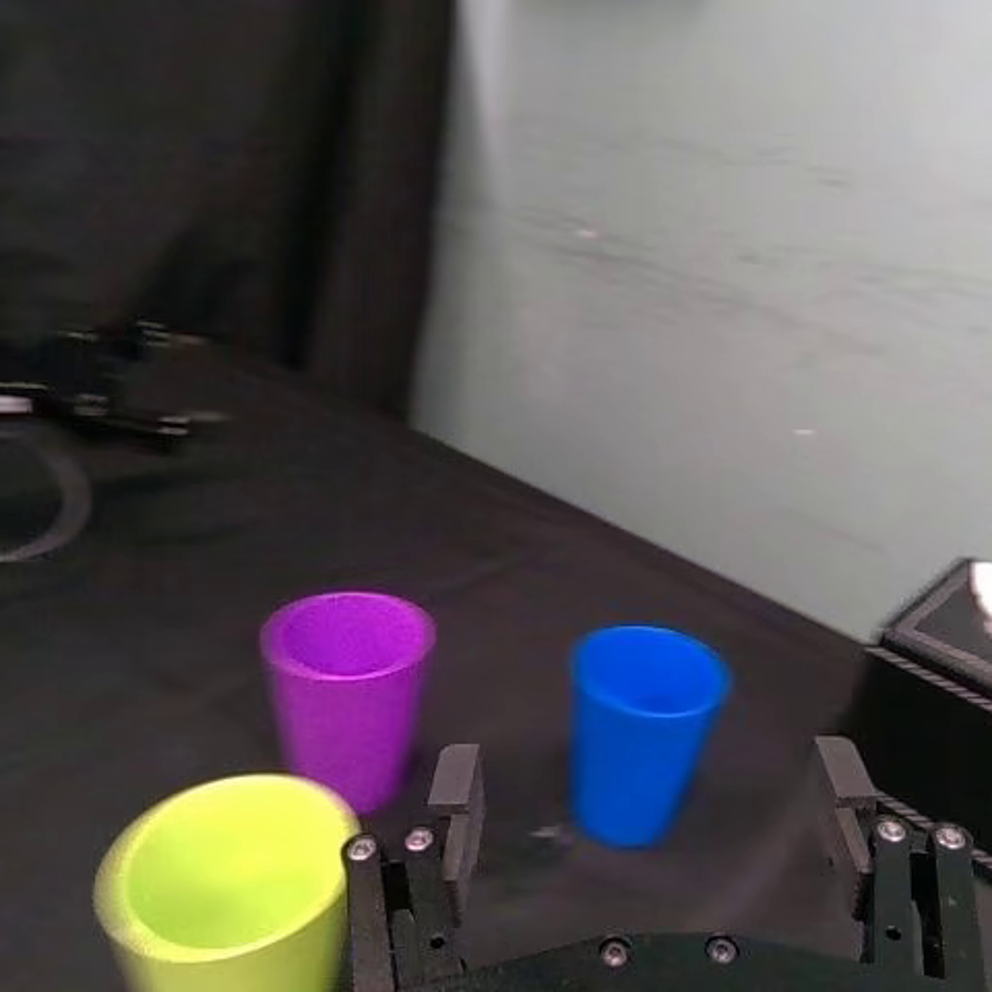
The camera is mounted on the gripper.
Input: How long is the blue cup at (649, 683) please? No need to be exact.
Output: 9 centimetres
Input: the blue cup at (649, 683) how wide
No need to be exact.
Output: 5 centimetres
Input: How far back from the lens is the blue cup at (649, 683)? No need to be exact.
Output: 38 centimetres
